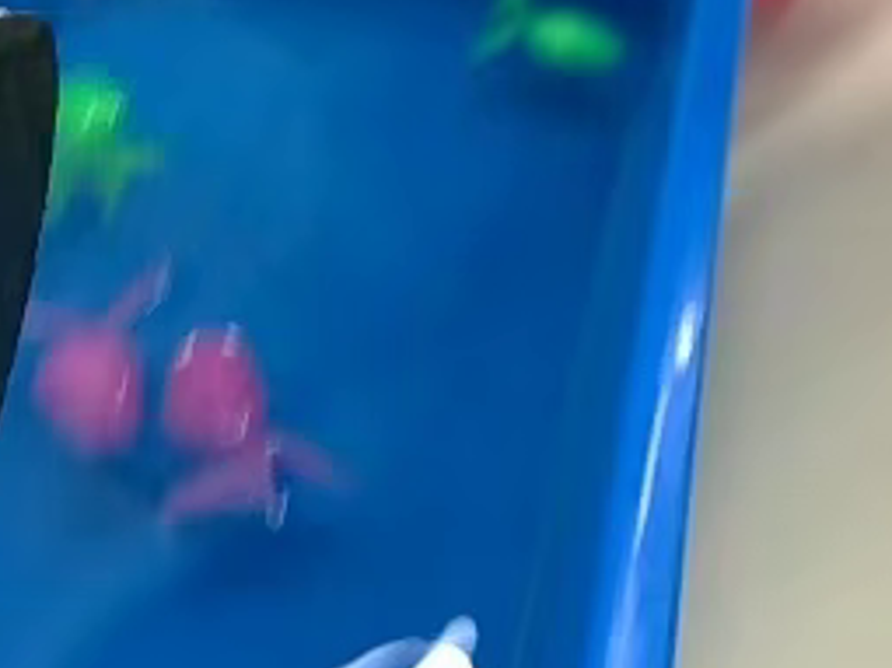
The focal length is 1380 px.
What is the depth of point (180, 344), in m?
0.252
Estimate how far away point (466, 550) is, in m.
0.225
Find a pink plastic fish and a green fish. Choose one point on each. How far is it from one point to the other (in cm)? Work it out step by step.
Pink plastic fish: at (215, 393), depth ≈ 23.6 cm
Green fish: at (571, 43), depth ≈ 33.1 cm
Gap in the image plane ≈ 9.7 cm
Depth gap = 33.1 - 23.6 = 9.5 cm
Distance = sqrt(gap in the image plane^2 + depth gap^2) = sqrt(9.7^2 + 9.5^2) = 13.6 cm
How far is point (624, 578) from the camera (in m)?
0.163
